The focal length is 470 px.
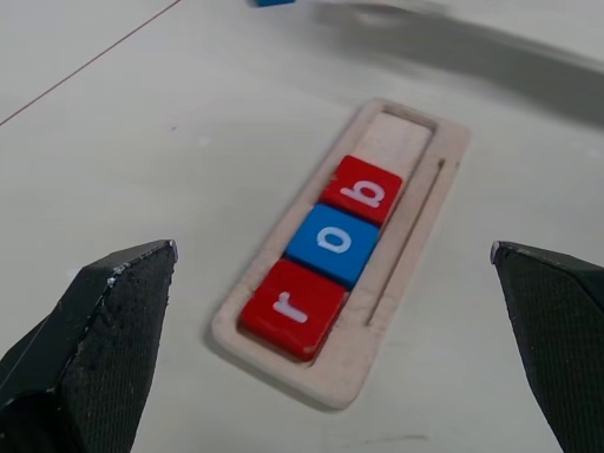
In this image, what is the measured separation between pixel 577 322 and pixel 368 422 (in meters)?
0.099

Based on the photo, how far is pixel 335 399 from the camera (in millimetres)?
158

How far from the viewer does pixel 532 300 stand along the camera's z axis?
8.8 centimetres

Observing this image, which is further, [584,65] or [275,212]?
[584,65]

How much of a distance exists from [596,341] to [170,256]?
7.9 cm

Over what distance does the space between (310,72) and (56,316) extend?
238 millimetres

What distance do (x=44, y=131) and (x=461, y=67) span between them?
0.241 m

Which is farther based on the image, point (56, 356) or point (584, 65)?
point (584, 65)

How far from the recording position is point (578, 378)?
7.4 centimetres

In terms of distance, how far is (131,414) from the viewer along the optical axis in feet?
0.255

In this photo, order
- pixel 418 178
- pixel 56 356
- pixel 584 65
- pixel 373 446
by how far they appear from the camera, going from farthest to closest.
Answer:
pixel 584 65 > pixel 418 178 > pixel 373 446 > pixel 56 356

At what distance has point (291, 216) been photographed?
20.6cm

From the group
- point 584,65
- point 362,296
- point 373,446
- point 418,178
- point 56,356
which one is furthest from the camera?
point 584,65

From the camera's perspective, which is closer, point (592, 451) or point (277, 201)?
point (592, 451)

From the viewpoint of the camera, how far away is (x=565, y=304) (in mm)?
78

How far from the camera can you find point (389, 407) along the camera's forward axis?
6.30 inches

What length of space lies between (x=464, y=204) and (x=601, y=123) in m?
0.117

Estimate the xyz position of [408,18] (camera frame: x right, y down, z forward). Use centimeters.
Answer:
(7.3, -14.4, 31.9)

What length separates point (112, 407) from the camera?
0.231ft

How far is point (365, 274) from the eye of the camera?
0.189m

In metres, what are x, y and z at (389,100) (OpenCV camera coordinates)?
(0.049, -0.070, 0.260)

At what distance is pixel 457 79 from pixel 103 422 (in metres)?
0.274

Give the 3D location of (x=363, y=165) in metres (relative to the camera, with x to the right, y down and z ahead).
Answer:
(0.029, -0.029, 0.221)
